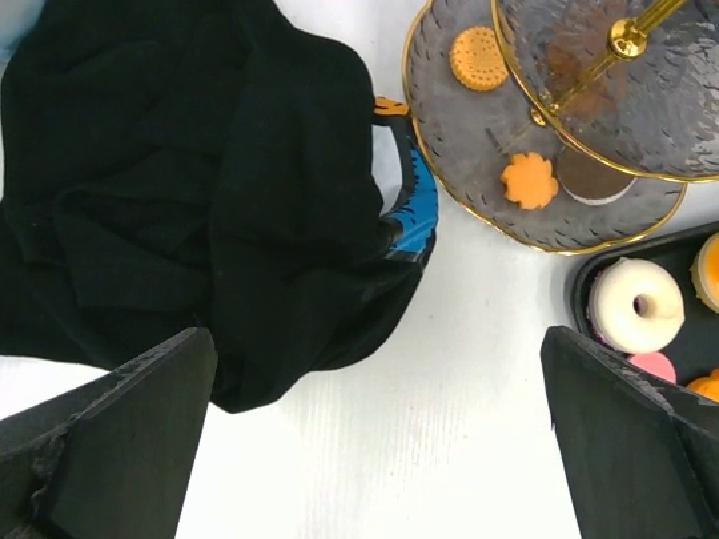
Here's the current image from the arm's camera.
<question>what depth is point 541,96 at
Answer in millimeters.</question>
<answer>288</answer>
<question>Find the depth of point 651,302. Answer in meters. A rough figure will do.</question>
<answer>0.41</answer>
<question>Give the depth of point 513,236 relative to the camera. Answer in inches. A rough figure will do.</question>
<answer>15</answer>
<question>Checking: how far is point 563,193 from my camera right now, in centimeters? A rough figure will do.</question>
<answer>43</answer>
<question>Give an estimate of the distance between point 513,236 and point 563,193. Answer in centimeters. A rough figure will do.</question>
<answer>7</answer>
